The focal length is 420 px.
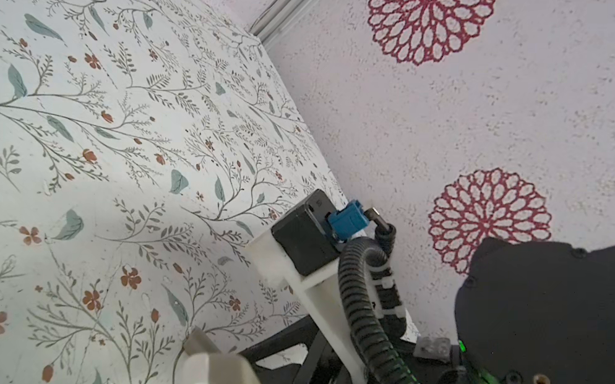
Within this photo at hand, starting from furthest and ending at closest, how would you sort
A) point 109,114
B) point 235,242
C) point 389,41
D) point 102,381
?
point 389,41, point 235,242, point 109,114, point 102,381

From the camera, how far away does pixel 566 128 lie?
2.310 feet

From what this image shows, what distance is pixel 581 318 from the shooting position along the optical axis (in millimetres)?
148

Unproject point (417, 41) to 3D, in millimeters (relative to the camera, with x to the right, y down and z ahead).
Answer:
(182, -243, 799)

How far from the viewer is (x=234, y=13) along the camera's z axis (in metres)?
0.825

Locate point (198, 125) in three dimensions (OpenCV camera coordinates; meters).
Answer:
(-0.125, -0.069, 0.457)

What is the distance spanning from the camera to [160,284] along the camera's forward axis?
0.281m

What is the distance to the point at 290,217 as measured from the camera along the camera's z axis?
211 millimetres

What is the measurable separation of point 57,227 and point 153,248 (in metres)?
0.074

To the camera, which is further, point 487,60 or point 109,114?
point 487,60

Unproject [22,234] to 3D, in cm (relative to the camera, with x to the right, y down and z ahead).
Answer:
(-16.2, 2.2, 21.2)

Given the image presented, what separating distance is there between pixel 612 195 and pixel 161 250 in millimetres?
656

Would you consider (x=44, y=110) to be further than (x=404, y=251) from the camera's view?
No

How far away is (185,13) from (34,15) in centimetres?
30.5

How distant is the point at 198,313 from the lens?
299mm

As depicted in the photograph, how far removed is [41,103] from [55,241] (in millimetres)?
108

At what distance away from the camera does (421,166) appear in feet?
2.576

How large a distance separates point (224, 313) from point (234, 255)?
6.7cm

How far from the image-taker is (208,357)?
78mm

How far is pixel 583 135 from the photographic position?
696 millimetres

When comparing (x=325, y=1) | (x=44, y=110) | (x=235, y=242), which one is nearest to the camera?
(x=44, y=110)

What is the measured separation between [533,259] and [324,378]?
11.4 cm

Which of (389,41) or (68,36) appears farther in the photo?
(389,41)
